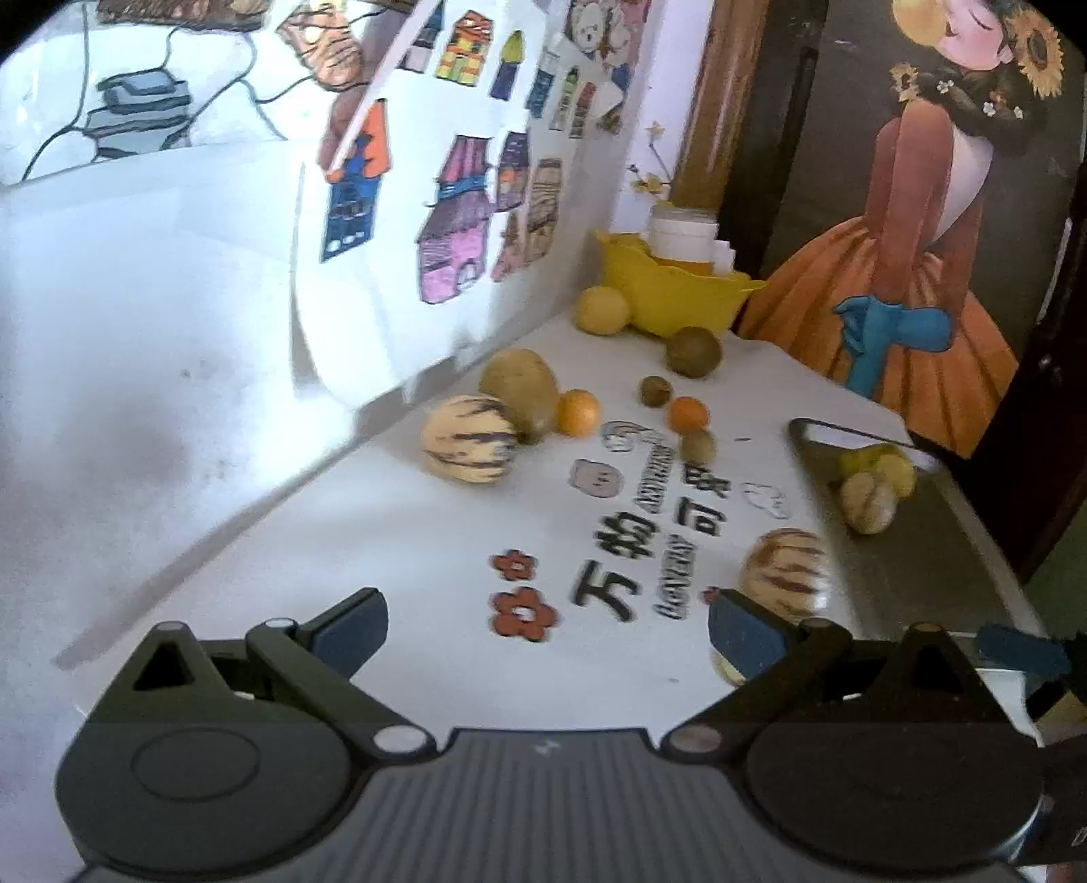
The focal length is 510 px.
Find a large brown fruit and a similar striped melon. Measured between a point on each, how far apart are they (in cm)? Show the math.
Large brown fruit: pixel (692, 350), depth ≈ 48.5 cm
Similar striped melon: pixel (469, 439), depth ≈ 25.9 cm
Offset in the image plane ≈ 21.4 cm
Depth offset = 48.5 - 25.9 = 22.6 cm
Total distance = √(offset in the image plane² + depth offset²) = √(21.4² + 22.6²) = 31.1 cm
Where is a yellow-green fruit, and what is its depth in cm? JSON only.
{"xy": [602, 308], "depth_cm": 52.3}
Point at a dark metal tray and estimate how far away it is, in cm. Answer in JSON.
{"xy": [934, 565], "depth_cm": 30.9}
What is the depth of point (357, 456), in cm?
27.7
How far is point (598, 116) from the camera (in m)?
0.422
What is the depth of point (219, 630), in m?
0.163
